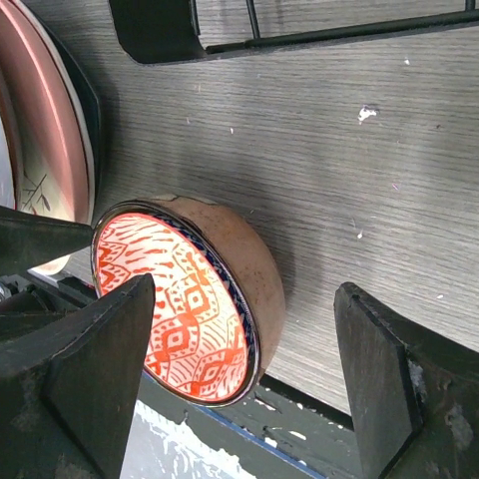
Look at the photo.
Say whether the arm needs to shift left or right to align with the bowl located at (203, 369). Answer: Going by the photo, left.
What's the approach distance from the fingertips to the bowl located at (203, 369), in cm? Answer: Still 2.6 centimetres.
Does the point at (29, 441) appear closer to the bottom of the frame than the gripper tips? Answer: Yes.
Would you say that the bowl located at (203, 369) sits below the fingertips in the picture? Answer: Yes.
